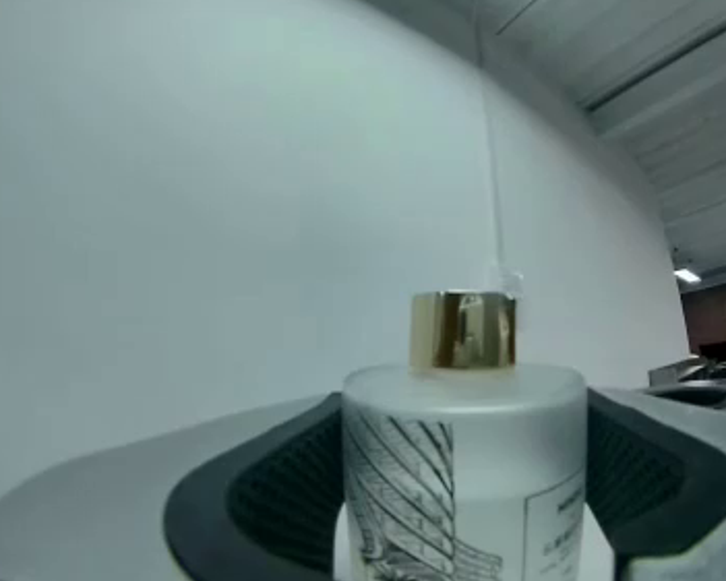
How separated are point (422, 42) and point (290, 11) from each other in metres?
0.427

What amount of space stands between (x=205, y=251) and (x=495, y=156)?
803mm

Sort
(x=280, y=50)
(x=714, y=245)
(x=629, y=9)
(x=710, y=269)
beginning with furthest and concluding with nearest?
(x=710, y=269) > (x=714, y=245) > (x=629, y=9) > (x=280, y=50)

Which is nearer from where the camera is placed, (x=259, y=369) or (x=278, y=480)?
(x=278, y=480)

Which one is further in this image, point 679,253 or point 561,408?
point 679,253

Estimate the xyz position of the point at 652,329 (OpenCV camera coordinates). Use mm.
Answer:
(1390, 250, 1113)

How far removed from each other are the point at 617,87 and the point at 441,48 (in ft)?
3.886

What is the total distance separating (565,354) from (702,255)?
4.689 m

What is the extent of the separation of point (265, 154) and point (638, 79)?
186.7 cm

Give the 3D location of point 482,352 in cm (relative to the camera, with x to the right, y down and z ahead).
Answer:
(3.0, 1.7, 7.6)

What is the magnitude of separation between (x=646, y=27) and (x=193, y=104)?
1787mm

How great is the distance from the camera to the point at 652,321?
1132mm

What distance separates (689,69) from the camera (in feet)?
2.560

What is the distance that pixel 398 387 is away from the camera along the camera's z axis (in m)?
0.075

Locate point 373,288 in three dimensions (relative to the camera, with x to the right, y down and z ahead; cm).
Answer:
(1.9, -0.4, 61.0)

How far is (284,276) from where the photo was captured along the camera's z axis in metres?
0.555

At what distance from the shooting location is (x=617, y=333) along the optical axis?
0.949 meters

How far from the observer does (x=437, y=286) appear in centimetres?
66.6

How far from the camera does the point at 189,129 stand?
1.731ft

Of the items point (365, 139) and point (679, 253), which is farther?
point (679, 253)

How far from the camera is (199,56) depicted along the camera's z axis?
0.545m

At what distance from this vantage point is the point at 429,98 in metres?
0.767

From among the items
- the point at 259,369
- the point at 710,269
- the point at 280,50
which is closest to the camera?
the point at 259,369
